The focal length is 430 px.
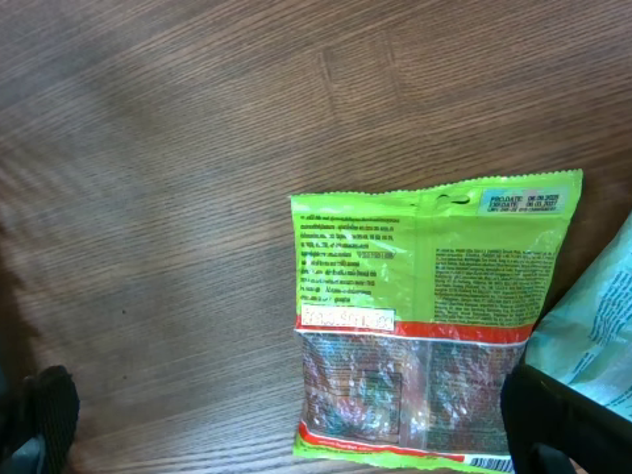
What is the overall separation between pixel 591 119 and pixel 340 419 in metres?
0.212

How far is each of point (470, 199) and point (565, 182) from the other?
0.044 meters

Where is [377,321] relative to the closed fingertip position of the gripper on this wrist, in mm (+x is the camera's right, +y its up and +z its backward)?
(38, -11, -133)

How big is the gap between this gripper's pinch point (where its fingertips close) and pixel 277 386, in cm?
18.3

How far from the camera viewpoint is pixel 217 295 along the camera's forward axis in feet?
0.861

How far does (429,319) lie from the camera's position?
0.736 feet

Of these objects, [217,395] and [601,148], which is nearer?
[601,148]

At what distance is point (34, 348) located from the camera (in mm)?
276

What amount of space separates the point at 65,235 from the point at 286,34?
0.606 feet

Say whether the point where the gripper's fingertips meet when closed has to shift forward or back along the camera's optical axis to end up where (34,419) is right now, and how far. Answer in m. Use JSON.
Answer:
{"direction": "back", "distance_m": 0.017}

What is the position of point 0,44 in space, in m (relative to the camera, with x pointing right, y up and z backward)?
(-0.196, 0.120, -0.253)

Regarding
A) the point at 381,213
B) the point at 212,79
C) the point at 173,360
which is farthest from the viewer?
the point at 173,360

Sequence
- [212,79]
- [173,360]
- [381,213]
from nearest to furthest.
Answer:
1. [381,213]
2. [212,79]
3. [173,360]

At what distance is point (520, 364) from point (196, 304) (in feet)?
0.621

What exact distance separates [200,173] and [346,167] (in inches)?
3.43

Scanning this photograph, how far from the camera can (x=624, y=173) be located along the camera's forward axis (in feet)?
0.778

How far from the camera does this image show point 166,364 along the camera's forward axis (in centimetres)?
27.1

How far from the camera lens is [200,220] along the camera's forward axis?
25.7 cm

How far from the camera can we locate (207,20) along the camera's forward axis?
0.242 metres

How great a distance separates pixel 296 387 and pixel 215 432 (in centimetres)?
6.4

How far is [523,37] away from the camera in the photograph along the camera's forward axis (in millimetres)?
232

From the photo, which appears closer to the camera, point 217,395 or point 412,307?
point 412,307

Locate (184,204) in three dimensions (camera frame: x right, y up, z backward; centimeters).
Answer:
(-8.0, 2.0, -25.7)

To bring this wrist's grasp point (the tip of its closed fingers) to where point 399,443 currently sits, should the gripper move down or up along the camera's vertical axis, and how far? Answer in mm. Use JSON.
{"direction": "down", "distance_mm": 80}

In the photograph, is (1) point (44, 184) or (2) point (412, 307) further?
(1) point (44, 184)

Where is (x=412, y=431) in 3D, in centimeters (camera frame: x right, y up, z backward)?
(5.3, -10.6, -23.5)

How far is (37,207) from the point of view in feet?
0.867
